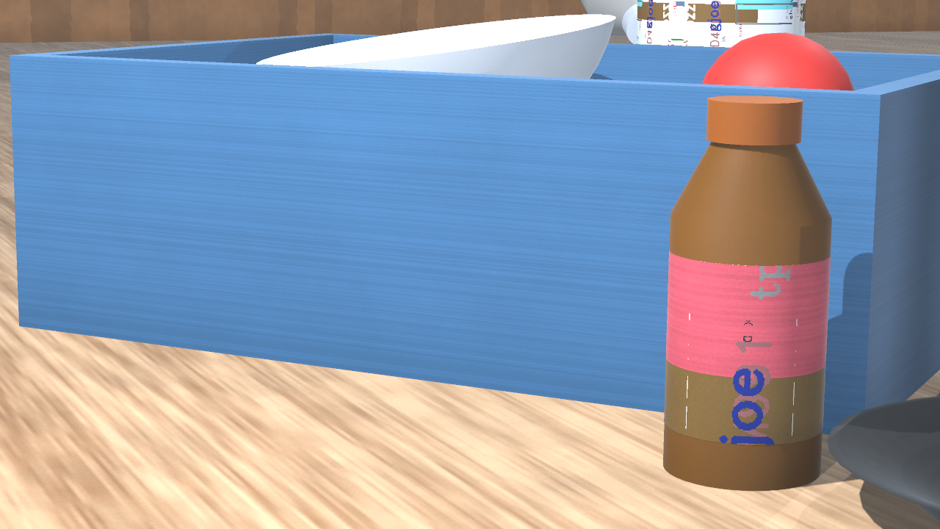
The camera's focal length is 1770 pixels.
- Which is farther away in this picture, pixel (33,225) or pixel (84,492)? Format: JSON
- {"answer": "pixel (33,225)"}
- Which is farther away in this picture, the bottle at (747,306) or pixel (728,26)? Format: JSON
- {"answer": "pixel (728,26)"}
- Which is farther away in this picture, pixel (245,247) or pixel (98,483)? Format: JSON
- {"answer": "pixel (245,247)"}
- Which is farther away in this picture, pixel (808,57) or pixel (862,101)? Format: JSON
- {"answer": "pixel (808,57)"}
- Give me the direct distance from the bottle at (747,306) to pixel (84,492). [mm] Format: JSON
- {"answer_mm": 214}
